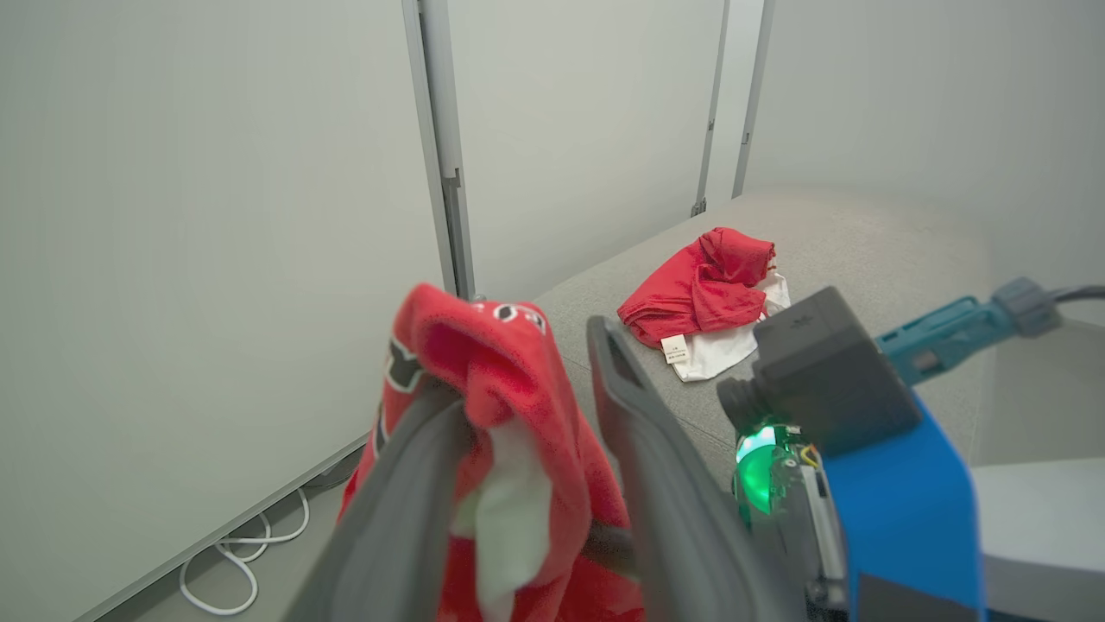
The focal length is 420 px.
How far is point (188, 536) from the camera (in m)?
0.567
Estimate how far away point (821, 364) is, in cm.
9.8
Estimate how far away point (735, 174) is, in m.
1.457
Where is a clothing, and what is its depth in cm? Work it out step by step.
Pixel: (696, 296)
Edge pixels: (639, 339), (773, 246)
Size in the image = √((773 − 639)² + (339 − 246)²) = 163 px
True size ≈ 17.8 cm
Distance = focal length × true size ÷ size in the image = 420 × 17.8 ÷ 163 = 45.9 cm
